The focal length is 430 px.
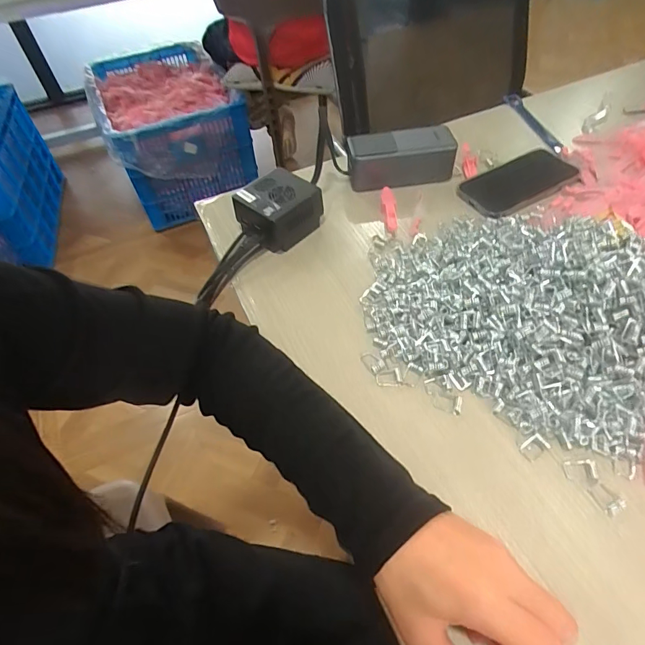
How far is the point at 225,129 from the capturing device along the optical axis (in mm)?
1362

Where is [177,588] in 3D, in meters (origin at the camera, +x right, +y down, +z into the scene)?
(-0.152, 0.280, 0.451)

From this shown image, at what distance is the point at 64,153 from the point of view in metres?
1.673

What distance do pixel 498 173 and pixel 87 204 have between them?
176.2cm

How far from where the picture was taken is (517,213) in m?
0.488

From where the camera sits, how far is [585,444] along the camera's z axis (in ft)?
1.085

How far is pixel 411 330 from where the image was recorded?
39.3 centimetres

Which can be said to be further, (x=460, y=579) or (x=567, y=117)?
(x=567, y=117)

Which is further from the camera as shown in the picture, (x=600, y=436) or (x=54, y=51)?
(x=54, y=51)

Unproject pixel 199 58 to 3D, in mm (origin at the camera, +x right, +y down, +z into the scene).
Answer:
(-424, -906, 1472)

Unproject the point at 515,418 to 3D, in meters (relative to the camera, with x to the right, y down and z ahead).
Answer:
(0.156, 0.078, 0.348)

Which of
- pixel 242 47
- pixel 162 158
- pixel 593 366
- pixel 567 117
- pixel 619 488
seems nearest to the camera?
pixel 619 488

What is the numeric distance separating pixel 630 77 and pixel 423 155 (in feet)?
1.348

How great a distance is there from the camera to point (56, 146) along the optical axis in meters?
1.658

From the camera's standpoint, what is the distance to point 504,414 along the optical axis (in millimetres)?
351

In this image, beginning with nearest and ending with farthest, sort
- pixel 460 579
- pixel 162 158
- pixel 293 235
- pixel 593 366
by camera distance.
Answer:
pixel 460 579 < pixel 593 366 < pixel 293 235 < pixel 162 158

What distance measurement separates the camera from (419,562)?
24.0 centimetres

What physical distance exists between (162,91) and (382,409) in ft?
4.569

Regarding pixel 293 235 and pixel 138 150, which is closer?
pixel 293 235

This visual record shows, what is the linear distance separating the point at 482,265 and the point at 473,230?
3.09 inches

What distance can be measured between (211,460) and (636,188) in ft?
3.211

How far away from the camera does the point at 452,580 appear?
0.759 feet

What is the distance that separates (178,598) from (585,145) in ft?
2.382
